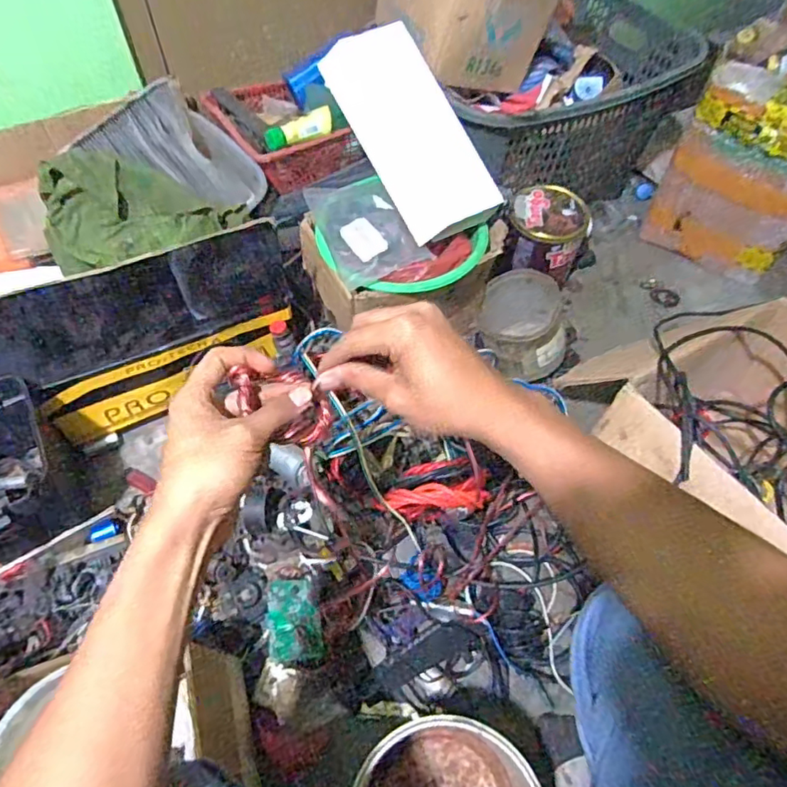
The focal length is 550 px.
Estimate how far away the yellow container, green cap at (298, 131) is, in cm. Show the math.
Edge pixels: (265, 144), (332, 118)
True span ≈ 11.5 cm
Apparent span = √((332 − 265)² + (144 − 118)²) = 72 px
Distance = focal length × true span ÷ apparent span = 550 × 11.5 ÷ 72 = 87.8 cm
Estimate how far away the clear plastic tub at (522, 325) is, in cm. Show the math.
Edge pixels: (522, 269), (522, 380)
True span ≈ 18.8 cm
Apparent span = 380 − 269 = 111 px
Distance = focal length × true span ÷ apparent span = 550 × 18.8 ÷ 111 = 93.2 cm
